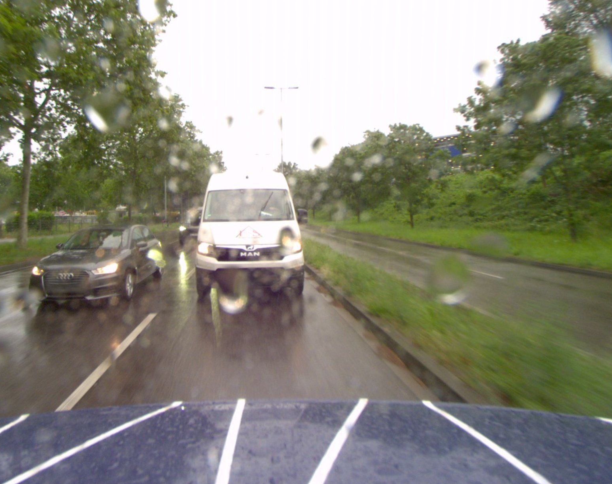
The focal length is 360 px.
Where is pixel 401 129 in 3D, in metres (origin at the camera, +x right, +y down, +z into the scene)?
(7.40, -9.28, 31.11)

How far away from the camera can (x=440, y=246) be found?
64.8 ft

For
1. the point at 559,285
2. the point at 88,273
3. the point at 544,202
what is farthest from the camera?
the point at 544,202

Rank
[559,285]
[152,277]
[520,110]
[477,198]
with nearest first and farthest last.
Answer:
1. [152,277]
2. [559,285]
3. [520,110]
4. [477,198]

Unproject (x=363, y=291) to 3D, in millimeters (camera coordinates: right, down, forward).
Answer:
(842, 792, 6204)

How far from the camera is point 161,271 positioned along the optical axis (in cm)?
875

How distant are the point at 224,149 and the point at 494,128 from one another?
55.8 meters

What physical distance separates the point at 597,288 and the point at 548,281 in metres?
1.42

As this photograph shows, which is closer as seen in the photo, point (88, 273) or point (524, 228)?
point (88, 273)

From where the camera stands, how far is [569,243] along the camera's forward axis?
17696mm

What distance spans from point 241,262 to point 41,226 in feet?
95.1

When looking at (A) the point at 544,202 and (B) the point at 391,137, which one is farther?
(B) the point at 391,137

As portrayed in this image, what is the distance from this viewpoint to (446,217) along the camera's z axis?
35.7 meters

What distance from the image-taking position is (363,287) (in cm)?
624

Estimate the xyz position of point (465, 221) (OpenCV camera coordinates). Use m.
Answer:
(12.07, -1.69, 31.26)

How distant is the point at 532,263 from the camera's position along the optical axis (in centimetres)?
1389

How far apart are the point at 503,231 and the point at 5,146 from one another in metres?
28.3

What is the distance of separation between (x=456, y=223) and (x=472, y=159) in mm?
13053

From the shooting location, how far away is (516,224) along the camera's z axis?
25.9 m

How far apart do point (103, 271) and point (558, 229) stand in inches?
923

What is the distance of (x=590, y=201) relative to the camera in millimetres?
22918

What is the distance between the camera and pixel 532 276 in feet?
46.7

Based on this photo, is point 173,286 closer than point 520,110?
Yes
